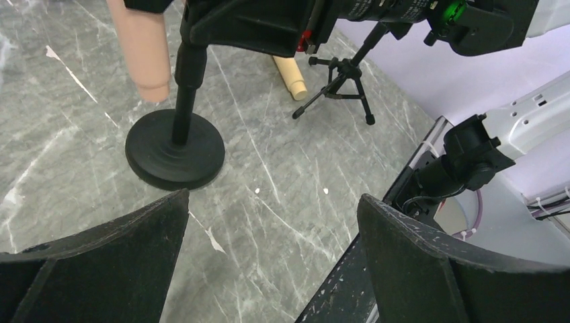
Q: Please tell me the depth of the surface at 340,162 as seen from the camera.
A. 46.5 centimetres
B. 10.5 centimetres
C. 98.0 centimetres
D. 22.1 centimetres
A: A
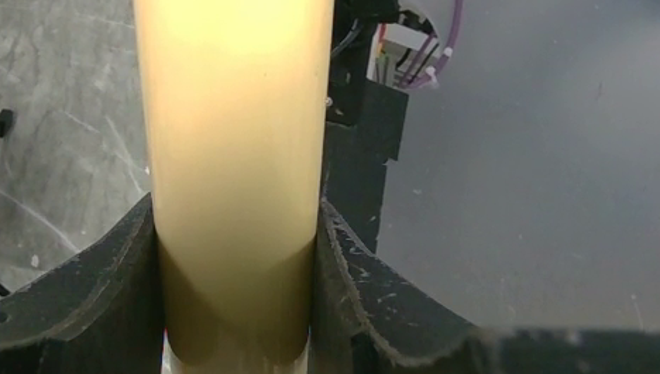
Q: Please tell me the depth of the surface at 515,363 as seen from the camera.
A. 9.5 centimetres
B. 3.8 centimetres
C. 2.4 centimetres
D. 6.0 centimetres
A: B
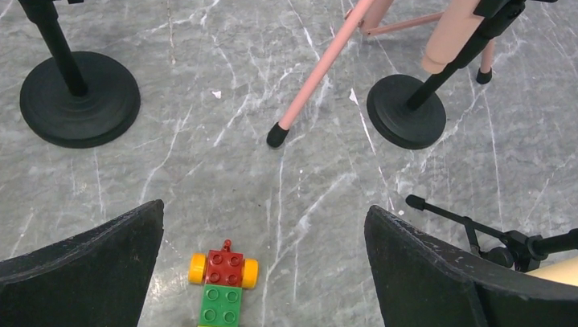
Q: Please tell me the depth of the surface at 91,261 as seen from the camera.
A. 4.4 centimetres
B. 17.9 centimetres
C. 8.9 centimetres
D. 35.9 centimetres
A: C
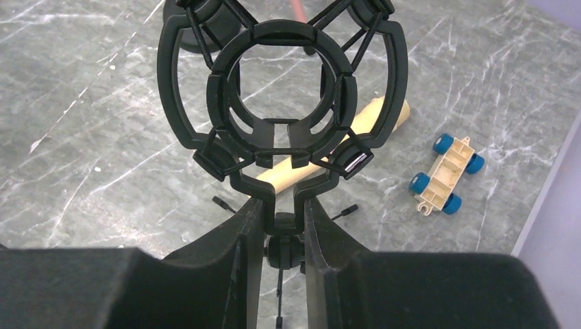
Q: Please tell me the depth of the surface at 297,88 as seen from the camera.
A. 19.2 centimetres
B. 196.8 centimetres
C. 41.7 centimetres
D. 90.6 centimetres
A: C
